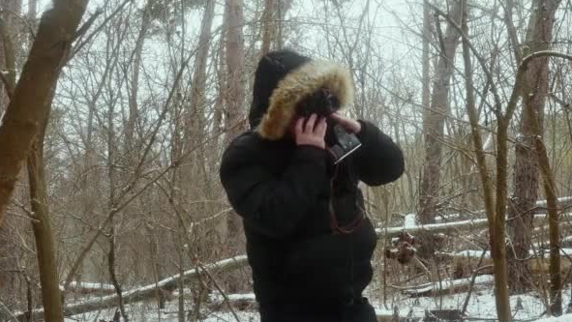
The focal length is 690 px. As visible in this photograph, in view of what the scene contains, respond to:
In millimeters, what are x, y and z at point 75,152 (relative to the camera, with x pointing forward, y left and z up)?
(7769, 2367, 98)

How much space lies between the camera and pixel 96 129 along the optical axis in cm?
705

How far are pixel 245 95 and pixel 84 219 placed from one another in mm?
2353

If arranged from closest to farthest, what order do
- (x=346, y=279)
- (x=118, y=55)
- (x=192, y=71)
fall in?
1. (x=346, y=279)
2. (x=118, y=55)
3. (x=192, y=71)

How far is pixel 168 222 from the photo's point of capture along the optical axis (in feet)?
22.9

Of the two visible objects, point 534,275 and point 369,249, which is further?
point 534,275

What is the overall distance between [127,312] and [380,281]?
2.78m

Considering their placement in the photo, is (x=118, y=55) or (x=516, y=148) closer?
(x=118, y=55)

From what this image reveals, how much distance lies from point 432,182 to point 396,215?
2.51 feet

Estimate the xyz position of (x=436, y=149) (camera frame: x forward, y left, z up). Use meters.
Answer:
(10.41, -2.27, 0.17)

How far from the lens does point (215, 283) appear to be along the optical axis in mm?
6124

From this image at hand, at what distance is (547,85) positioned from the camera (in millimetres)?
5984

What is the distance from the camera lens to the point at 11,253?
6.65 metres

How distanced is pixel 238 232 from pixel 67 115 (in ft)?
7.75

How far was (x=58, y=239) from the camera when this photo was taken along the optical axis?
6716 mm

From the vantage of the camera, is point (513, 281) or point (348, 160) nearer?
point (348, 160)

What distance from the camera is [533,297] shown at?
6.88 meters

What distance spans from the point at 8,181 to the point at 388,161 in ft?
3.91

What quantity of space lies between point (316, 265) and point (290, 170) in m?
0.29

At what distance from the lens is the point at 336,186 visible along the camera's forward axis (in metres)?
2.19

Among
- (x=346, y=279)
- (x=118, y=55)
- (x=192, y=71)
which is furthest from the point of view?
(x=192, y=71)

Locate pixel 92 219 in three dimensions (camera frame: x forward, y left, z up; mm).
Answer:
(6947, 1941, -582)

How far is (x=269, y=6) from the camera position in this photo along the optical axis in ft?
30.1
